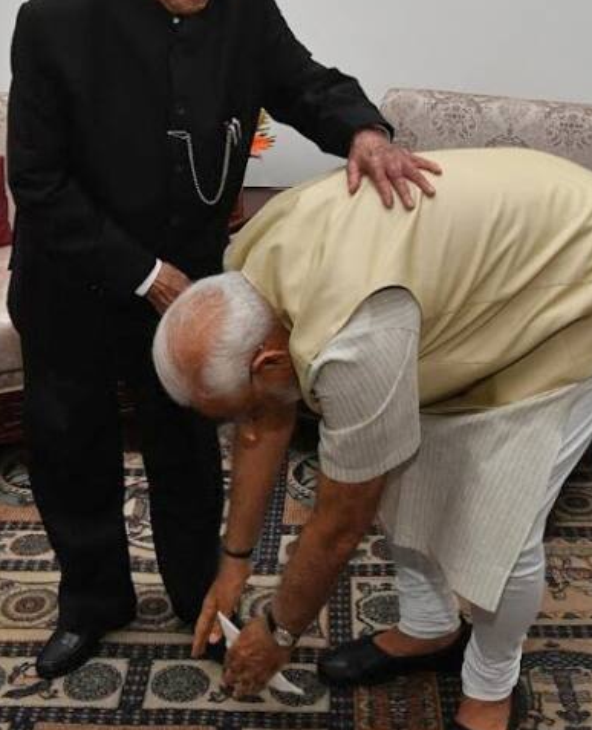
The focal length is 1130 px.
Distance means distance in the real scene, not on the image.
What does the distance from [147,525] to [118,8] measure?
4.75 ft

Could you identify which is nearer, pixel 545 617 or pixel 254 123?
pixel 254 123

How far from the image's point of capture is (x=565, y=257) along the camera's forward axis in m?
1.64

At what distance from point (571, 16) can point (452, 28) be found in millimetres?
367

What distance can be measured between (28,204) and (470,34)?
211 cm

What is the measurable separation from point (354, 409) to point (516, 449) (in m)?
0.37

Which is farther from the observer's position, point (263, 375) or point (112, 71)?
point (112, 71)

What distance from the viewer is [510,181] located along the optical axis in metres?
1.62

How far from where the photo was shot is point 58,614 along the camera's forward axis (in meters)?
2.40

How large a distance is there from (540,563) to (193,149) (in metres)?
0.87

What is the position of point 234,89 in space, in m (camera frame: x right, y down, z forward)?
(-0.10, -0.47, 1.89)

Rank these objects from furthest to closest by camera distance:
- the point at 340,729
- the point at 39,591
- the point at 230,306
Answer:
the point at 39,591
the point at 340,729
the point at 230,306

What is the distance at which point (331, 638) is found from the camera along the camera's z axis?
237 cm

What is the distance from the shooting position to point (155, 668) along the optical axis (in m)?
2.28

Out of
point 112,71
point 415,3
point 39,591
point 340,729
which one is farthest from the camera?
point 415,3

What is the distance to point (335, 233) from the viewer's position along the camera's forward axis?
149cm

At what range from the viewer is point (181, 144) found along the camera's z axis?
184 centimetres

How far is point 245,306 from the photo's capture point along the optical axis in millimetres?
1483

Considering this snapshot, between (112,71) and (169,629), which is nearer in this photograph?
(112,71)

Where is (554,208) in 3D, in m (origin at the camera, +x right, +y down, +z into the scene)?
(0.37, -0.23, 1.63)

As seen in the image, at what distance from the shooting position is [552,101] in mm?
3383

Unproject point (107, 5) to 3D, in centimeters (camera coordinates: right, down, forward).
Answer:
(-30, -57, 176)

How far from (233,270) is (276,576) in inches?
44.4
